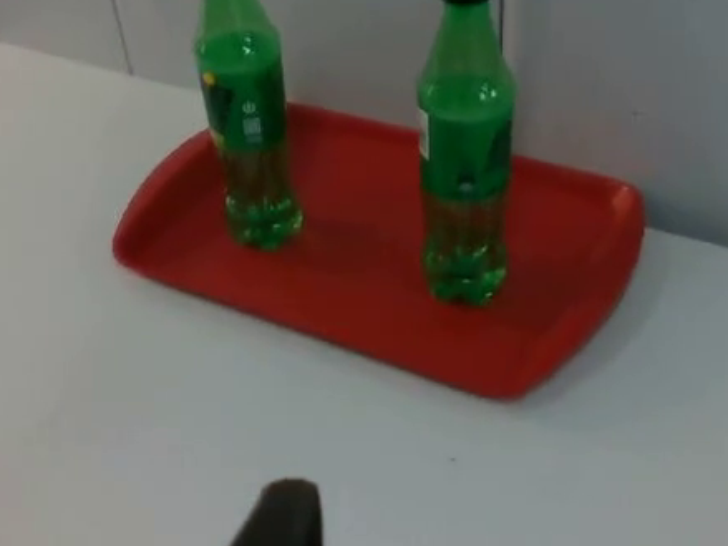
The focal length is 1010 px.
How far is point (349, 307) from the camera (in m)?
0.72
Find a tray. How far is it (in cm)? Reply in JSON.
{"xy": [345, 284], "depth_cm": 73.6}
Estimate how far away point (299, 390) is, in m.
0.67
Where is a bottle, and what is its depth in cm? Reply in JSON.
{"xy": [236, 47], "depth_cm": 67.4}
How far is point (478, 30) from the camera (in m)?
0.60
